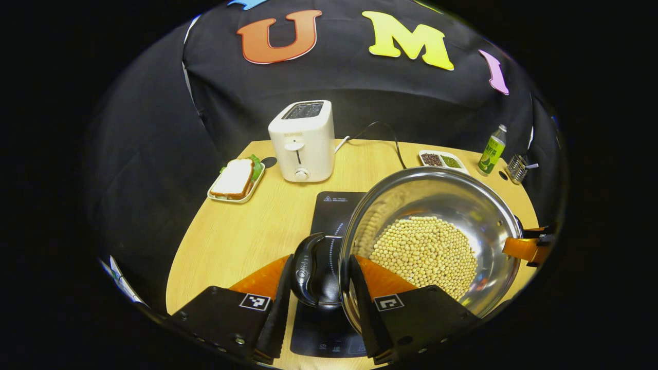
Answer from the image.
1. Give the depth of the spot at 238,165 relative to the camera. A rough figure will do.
roughly 37 cm
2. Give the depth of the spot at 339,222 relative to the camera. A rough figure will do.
roughly 25 cm
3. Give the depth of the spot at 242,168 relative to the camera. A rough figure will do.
roughly 36 cm
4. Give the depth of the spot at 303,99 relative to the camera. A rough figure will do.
roughly 48 cm
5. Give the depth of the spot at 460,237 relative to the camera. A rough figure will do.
roughly 18 cm
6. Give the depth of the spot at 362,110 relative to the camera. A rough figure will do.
roughly 50 cm
